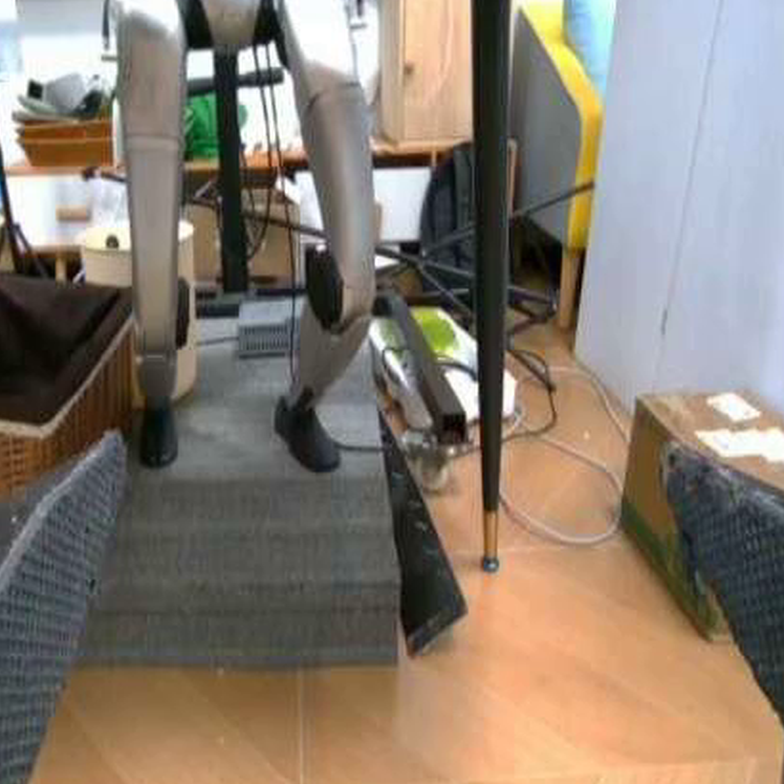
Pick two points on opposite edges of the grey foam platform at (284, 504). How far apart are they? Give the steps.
True span ~ 45.4 cm
Edges: (132, 502), (388, 507)
Span in pixels = sqrt((388 - 132)**2 + (507 - 502)**2) = 256 px
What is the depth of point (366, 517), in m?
1.05
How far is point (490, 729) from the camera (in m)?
0.87
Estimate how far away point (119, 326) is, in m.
1.16
